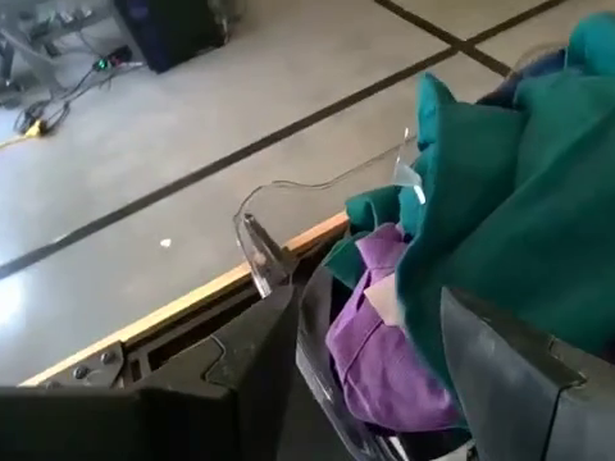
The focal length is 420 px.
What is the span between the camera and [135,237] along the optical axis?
173.5 cm

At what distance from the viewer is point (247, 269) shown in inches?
13.01

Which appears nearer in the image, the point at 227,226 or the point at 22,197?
the point at 227,226

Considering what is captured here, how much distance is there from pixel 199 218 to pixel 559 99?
1.605 metres

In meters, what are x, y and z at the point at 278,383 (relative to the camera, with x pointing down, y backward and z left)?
(0.031, -0.084, 0.006)

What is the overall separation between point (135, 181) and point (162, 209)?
0.286 m

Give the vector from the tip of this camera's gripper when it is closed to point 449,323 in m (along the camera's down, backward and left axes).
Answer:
(0.002, 0.012, -0.016)

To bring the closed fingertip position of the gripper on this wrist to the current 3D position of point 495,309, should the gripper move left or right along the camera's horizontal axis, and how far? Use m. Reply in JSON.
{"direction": "right", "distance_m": 0.023}

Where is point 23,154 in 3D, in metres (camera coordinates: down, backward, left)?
(-0.418, -2.373, 1.554)

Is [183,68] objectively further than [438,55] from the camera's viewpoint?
Yes

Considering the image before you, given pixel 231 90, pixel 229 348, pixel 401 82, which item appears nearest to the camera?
pixel 229 348

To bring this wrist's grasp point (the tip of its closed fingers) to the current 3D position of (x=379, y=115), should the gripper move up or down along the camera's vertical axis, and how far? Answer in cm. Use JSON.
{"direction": "up", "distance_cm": 52.8}

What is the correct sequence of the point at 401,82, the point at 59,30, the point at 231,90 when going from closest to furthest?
the point at 401,82, the point at 231,90, the point at 59,30

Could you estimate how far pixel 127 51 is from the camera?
2.779m

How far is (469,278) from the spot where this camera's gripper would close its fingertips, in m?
0.086

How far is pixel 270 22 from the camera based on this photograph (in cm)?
267.7

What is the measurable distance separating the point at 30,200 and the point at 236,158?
1.049m

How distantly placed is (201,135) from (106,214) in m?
0.572

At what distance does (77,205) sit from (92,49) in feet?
4.961

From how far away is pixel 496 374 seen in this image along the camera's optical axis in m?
0.074

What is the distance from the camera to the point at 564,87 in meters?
0.210

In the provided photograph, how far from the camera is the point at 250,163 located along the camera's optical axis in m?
1.843

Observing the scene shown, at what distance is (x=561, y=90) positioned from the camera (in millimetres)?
210

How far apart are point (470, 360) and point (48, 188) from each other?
7.930 feet

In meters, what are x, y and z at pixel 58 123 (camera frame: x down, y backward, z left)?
(-0.622, -2.506, 1.447)

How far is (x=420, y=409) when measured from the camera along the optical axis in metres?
0.180

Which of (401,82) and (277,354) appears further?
(401,82)
